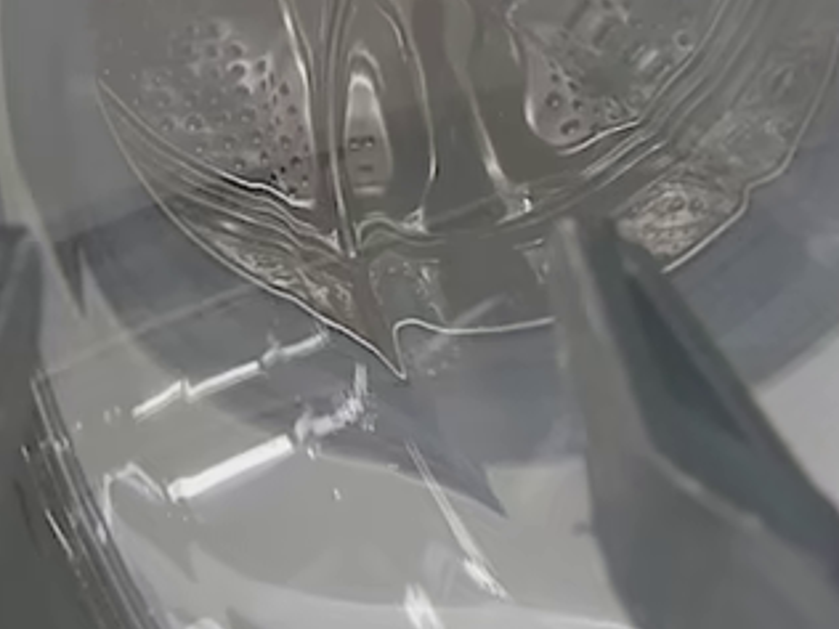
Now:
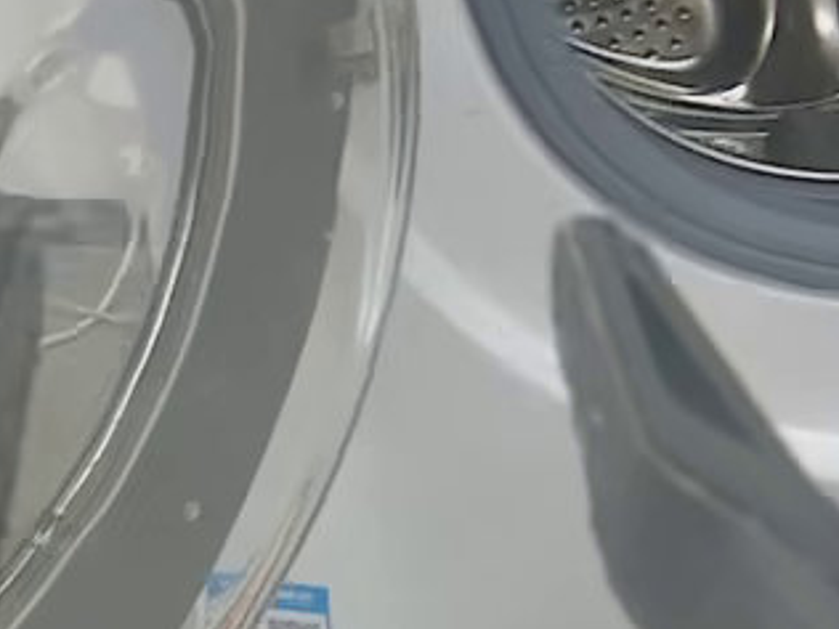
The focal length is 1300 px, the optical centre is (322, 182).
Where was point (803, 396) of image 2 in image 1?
[438, 576]
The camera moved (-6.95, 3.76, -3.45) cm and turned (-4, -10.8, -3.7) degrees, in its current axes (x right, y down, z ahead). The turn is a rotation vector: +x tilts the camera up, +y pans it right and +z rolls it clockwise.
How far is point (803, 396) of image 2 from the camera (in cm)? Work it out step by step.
In image 1: (438, 576)
Lens distortion: small
Without the rotation = (438, 576) rotated by (4, 10.8, 3.7) degrees = (664, 505)
Disparity in x = 664 - 803 = -139 px
Pixels from centre = 664 - 322 = 342 px
Depth = (focal length * move right - pixels from centre * move ahead) / disparity = (1300 * (-6.95) - 342 * (-3.45)) / (-139) = (-9035 - (-1179.9)) / (-139) = -7855.1 / (-139) = 56.5 cm
